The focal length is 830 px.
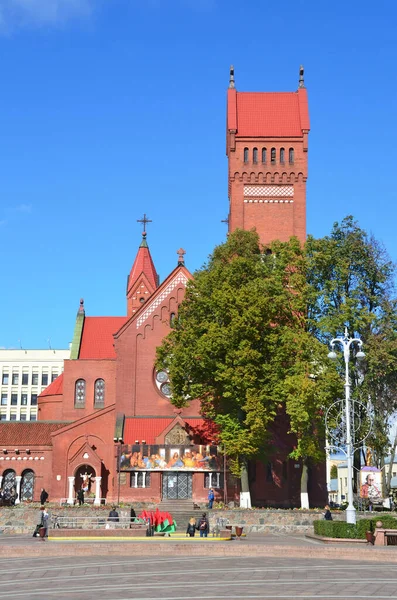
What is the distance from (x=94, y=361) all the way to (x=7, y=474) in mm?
11256

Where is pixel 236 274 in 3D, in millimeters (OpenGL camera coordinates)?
(2485, 1668, -54312)

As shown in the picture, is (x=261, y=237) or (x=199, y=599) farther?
(x=261, y=237)

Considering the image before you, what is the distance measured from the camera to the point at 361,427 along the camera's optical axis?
49062mm

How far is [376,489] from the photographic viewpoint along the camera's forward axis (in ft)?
163

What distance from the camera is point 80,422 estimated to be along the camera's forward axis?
61969 mm

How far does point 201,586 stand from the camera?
71.8ft

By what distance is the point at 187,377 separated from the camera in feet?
177

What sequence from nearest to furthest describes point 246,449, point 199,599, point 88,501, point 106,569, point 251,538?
1. point 199,599
2. point 106,569
3. point 251,538
4. point 246,449
5. point 88,501

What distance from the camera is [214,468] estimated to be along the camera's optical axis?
57094 mm

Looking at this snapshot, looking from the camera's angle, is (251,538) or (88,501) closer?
(251,538)

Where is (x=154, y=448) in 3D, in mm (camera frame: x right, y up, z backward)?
(-3064, -10342, -57844)

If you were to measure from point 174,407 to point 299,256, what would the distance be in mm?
14934

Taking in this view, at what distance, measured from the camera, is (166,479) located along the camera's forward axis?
190ft

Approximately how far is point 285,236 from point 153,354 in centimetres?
1354

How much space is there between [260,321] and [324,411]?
6.77 m

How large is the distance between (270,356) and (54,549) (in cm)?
2420

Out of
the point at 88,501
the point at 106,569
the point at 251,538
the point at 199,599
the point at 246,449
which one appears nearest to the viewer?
the point at 199,599

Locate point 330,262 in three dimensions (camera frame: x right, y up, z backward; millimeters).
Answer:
(8294, 2356, -52188)

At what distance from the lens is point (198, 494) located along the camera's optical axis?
57.6 m

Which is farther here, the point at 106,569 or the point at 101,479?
the point at 101,479

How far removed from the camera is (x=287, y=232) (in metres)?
63.7

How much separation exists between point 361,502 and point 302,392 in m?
8.30
